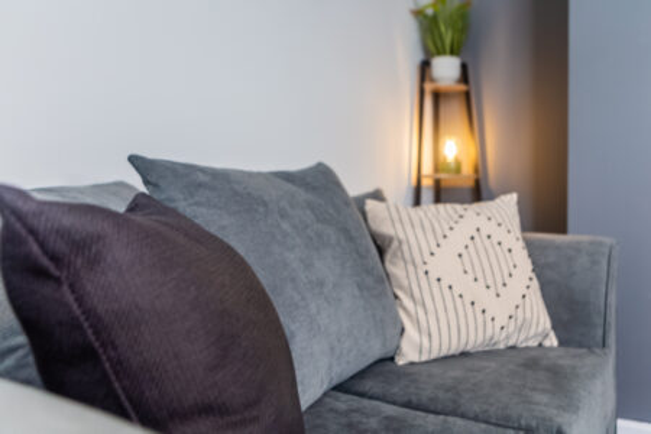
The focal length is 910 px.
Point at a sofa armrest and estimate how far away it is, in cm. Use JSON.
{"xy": [577, 285], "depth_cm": 233.2}
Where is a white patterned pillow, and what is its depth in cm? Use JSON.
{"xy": [460, 278], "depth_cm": 215.7}
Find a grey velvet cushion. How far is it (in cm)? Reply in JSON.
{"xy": [294, 258], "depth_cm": 184.4}
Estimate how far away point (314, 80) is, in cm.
275.7
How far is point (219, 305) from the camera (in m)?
1.334
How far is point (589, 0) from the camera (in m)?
2.746
